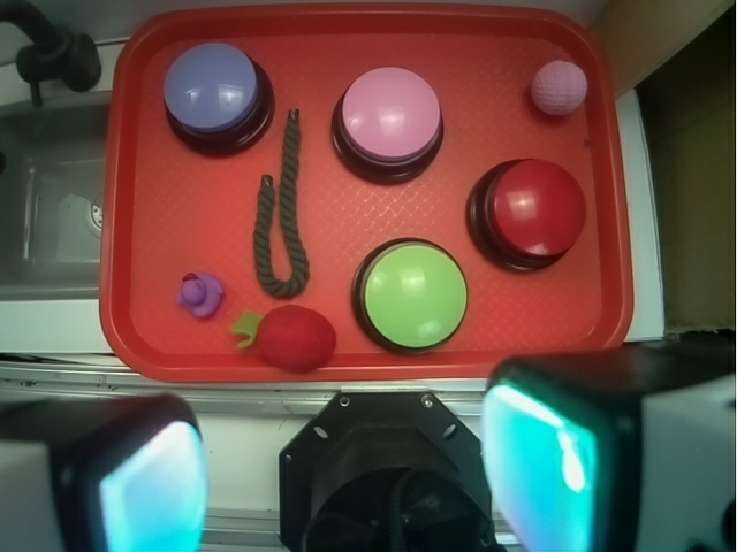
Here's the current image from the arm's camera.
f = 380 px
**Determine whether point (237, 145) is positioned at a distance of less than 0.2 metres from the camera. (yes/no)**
No

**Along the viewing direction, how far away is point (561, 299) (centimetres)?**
30 centimetres

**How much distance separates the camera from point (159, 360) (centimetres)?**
28 centimetres

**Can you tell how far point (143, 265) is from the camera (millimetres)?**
292 millimetres

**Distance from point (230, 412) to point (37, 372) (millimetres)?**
163 millimetres

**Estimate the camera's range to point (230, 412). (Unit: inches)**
11 inches

